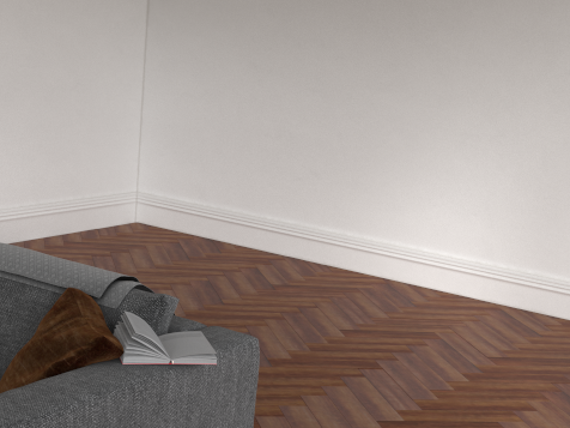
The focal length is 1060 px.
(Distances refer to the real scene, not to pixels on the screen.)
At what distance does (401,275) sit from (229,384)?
4.07 metres

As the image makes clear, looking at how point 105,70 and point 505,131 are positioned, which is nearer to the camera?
point 505,131

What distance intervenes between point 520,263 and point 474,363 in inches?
57.2

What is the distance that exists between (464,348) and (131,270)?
7.43 feet

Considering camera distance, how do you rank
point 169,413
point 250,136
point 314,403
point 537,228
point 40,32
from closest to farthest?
point 169,413
point 314,403
point 537,228
point 40,32
point 250,136

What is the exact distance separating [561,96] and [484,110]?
0.49 meters

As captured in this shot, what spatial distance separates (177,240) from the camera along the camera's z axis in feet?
26.0

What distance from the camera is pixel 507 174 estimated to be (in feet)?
22.5

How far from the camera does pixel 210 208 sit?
8.07 meters

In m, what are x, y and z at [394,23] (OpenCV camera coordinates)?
(0.72, -1.24, 7.16)

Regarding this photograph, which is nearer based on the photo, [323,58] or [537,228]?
[537,228]

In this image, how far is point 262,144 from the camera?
307 inches

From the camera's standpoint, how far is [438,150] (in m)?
7.08

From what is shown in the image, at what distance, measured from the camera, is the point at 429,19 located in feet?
23.1

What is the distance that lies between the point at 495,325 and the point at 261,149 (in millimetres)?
2309

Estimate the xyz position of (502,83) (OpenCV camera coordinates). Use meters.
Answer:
(1.36, -0.81, 6.81)

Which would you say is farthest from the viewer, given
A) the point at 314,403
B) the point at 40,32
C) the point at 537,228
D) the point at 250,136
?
the point at 250,136

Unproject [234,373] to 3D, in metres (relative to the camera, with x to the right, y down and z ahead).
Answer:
(-0.16, 0.50, 3.34)

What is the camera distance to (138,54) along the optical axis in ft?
26.9

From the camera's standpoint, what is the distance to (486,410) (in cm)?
486

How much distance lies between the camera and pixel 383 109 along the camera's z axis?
23.8ft

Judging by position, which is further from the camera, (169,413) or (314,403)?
(314,403)

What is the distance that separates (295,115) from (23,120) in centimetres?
188
